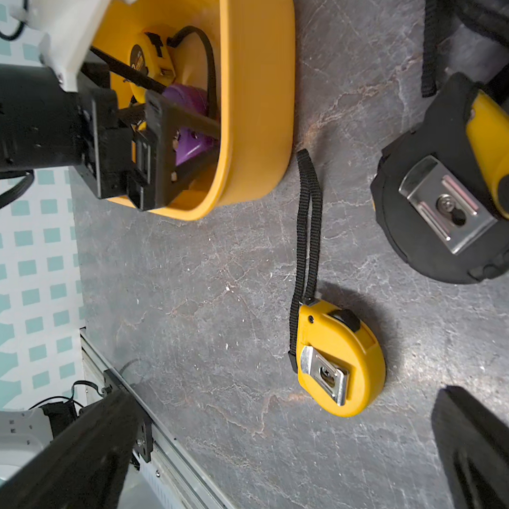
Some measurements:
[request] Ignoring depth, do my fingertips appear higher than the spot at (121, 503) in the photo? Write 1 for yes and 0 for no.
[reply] 1
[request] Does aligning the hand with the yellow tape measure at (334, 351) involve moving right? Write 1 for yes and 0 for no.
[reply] 1
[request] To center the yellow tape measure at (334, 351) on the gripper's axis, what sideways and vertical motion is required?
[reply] right by 2.7 centimeters, down by 4.9 centimeters
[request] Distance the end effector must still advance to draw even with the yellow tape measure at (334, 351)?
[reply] approximately 7.3 centimeters
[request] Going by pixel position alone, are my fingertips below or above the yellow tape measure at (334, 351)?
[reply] below
